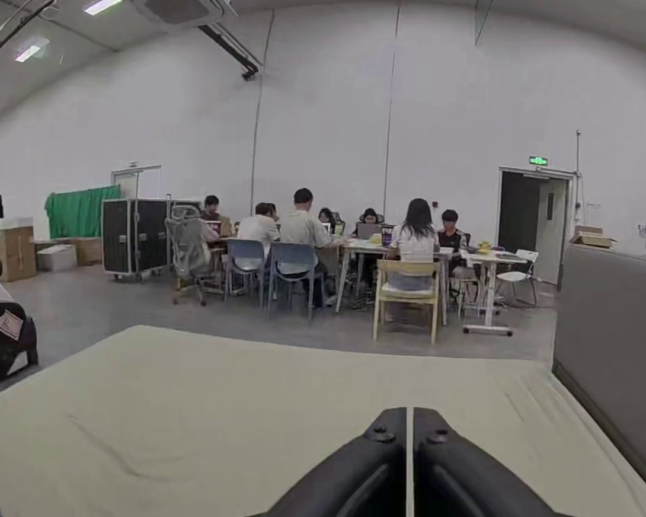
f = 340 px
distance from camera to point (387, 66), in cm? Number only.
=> 555.4
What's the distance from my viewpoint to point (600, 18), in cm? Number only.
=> 383.8
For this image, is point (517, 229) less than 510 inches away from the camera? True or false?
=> true
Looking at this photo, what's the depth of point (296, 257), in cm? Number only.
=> 323.5
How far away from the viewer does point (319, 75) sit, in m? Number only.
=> 5.884
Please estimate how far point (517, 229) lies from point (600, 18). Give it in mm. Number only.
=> 4852
